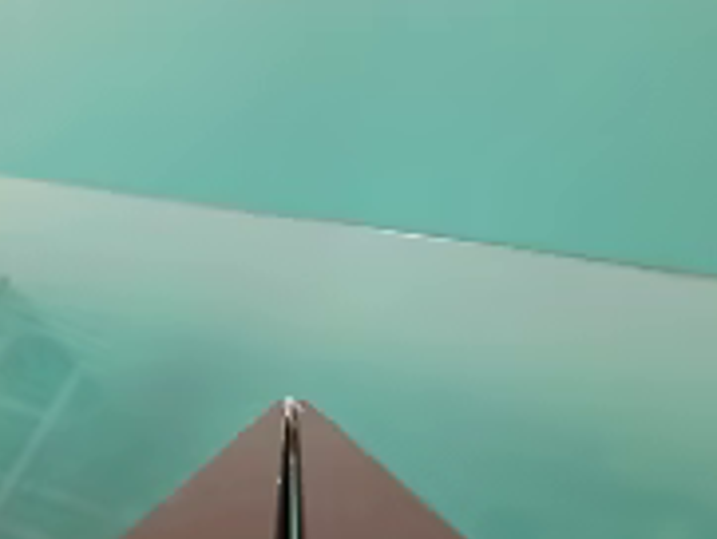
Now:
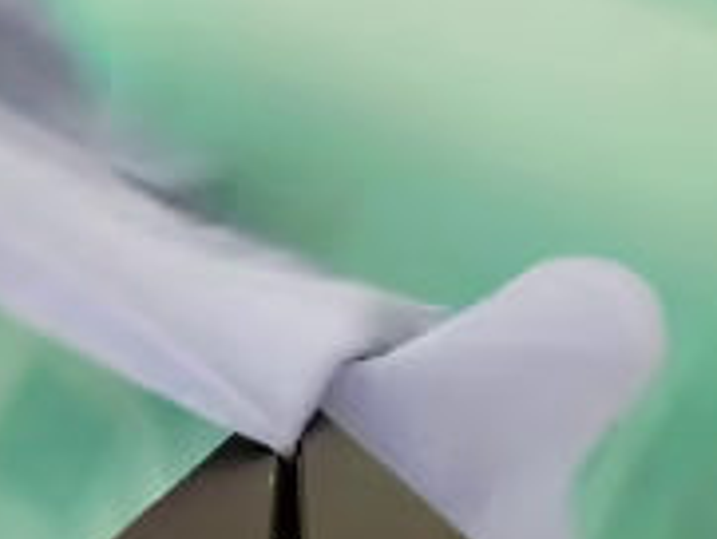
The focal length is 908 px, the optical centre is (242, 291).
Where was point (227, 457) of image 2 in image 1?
on the gripper
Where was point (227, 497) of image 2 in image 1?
on the gripper
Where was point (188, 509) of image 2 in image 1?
on the gripper
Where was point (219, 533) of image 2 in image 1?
on the gripper
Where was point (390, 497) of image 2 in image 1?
on the gripper
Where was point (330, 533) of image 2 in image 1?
on the gripper
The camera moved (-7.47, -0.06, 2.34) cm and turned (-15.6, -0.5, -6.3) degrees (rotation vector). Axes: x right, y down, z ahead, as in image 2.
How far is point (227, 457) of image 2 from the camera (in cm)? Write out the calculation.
In image 1: it moves with the camera, so can't triangulate
Depth by eye ≈ 13.9 cm
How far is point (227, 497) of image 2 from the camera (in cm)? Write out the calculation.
In image 1: it moves with the camera, so can't triangulate
Depth by eye ≈ 12.4 cm
